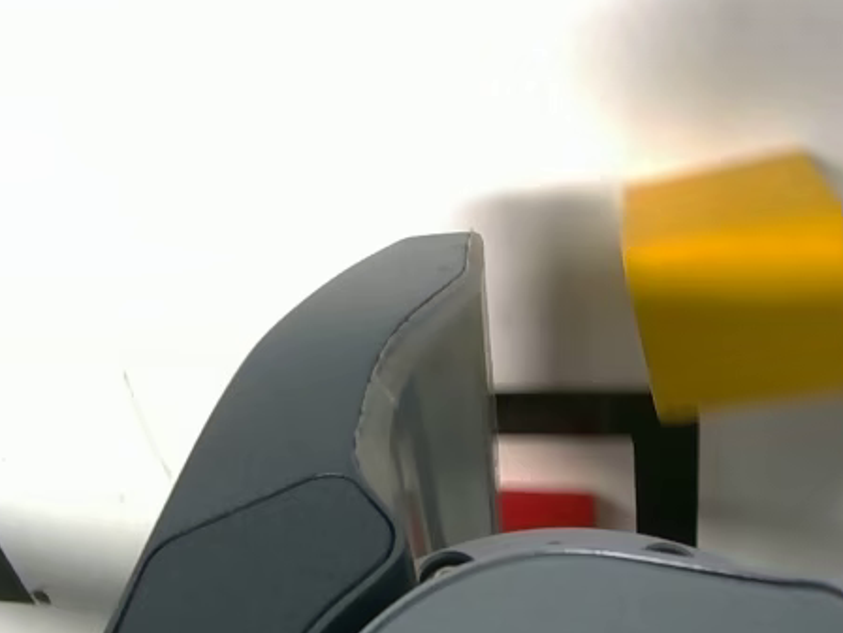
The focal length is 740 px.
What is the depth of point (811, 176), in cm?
15.0
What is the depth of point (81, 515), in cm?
27.2
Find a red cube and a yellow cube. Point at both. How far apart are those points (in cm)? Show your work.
Red cube: pixel (546, 507), depth ≈ 22.8 cm
Yellow cube: pixel (740, 281), depth ≈ 13.8 cm
Offset across the image ≈ 7.2 cm
Depth offset = 22.8 - 13.8 = 9.0 cm
Straight-line distance = √(offset across the image² + depth offset²) = √(7.2² + 9.0²) = 11.5 cm
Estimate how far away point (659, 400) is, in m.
0.156
